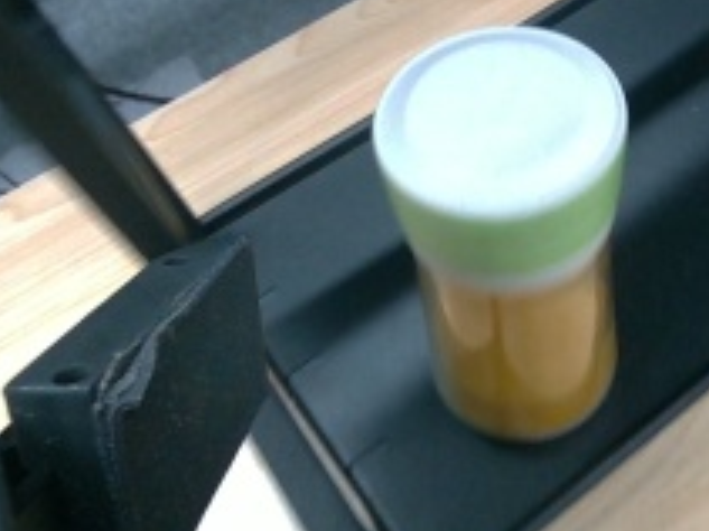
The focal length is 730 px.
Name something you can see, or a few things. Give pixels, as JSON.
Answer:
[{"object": "green-lidded amber jar", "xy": [509, 230]}]

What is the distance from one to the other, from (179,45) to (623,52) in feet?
4.859

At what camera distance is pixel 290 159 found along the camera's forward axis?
417 mm

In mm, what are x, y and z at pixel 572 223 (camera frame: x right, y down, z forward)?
(53, -10, 170)

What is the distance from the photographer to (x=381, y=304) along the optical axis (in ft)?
1.108

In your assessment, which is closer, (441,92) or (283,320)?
(441,92)

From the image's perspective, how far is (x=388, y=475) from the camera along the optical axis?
295mm

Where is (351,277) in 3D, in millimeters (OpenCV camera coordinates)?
(0, 6, 350)

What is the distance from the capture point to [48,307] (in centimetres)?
40.3

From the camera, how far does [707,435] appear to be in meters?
0.264

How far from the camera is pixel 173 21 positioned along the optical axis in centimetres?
175.9

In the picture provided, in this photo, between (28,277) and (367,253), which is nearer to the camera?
(367,253)

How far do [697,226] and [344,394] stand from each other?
17.4 centimetres

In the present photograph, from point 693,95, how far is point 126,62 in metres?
1.565

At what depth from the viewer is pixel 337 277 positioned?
352mm

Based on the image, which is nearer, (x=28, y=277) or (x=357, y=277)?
(x=357, y=277)

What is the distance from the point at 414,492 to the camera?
28.8 centimetres

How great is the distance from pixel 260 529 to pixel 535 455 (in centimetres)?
11.5
